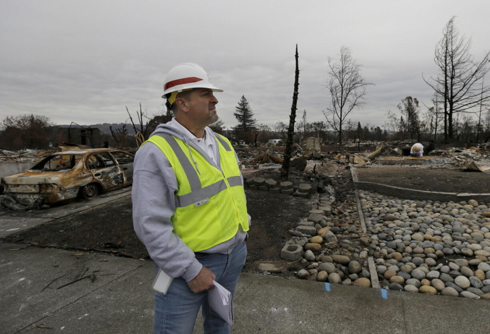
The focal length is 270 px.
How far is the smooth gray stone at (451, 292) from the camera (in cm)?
283.4
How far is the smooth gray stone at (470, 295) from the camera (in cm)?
278.9
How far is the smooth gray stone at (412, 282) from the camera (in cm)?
308.8
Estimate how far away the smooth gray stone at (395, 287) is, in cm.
300.6
